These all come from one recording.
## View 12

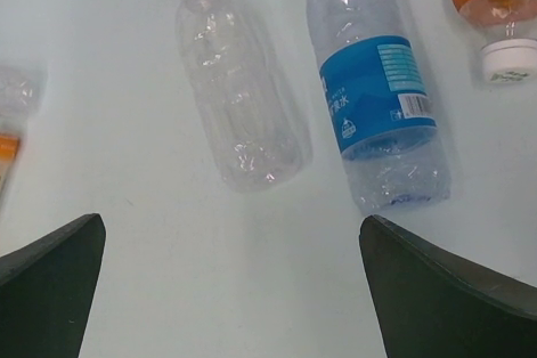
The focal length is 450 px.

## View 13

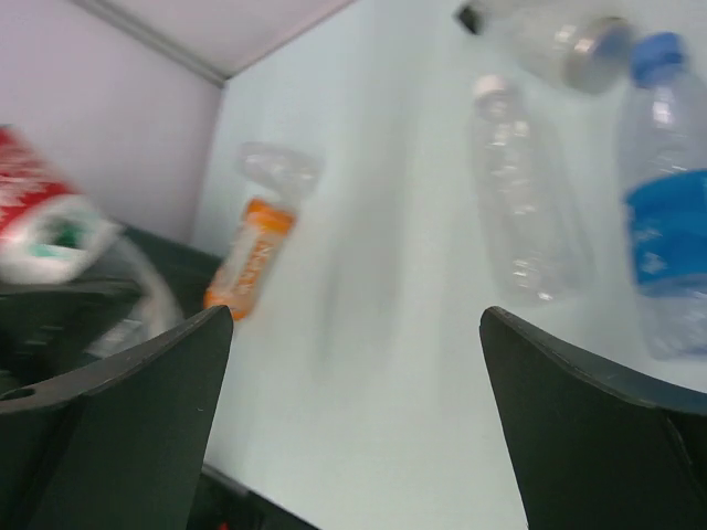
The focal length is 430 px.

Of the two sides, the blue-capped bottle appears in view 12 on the right.
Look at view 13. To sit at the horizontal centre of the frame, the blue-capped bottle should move left.
